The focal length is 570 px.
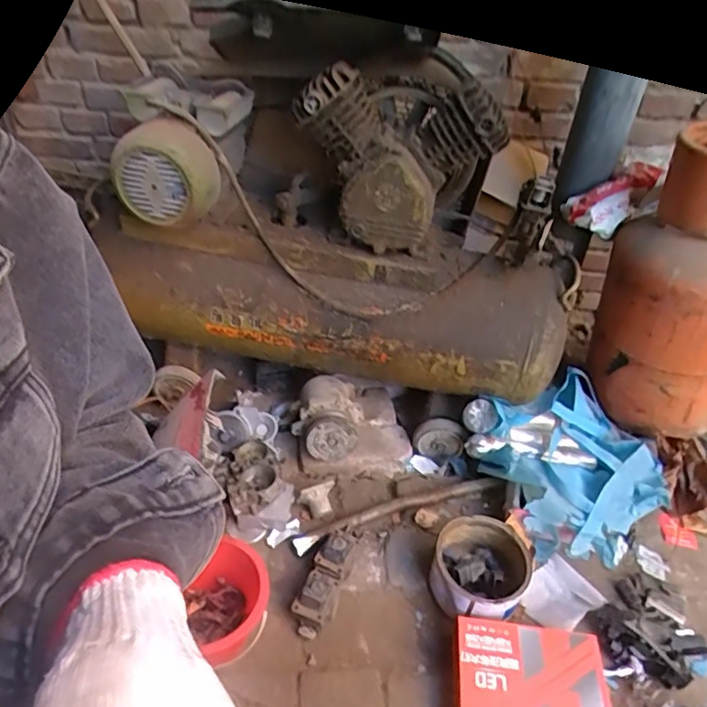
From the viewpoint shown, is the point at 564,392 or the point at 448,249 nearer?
the point at 448,249

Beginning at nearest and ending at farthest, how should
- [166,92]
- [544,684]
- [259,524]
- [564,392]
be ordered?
1. [544,684]
2. [166,92]
3. [259,524]
4. [564,392]

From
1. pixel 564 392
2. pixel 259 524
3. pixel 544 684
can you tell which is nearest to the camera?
pixel 544 684

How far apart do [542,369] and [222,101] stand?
0.718m

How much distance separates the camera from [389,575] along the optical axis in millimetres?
978

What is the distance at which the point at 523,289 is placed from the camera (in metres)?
0.984

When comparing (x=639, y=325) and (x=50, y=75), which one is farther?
(x=50, y=75)

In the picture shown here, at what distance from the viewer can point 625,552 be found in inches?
41.22

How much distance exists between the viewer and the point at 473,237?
1.265 meters

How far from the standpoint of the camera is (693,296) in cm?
101.4

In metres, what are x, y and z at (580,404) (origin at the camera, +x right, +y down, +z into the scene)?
(0.469, 0.105, 1.181)

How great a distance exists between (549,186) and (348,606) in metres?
0.756

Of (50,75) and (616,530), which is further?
(50,75)

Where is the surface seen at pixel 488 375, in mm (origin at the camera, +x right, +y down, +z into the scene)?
(250, 41, 1059)

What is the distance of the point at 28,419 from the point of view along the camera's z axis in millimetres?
227

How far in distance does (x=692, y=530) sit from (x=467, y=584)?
49.1 centimetres

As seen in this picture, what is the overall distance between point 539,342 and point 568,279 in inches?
5.27

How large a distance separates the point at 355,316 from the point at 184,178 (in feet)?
1.180

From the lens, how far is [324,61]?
2.620ft

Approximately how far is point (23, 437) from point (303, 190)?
0.852 m

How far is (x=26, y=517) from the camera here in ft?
0.729

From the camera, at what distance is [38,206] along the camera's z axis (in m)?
0.285

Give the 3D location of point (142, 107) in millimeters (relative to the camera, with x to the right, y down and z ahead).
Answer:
(-333, -387, 899)
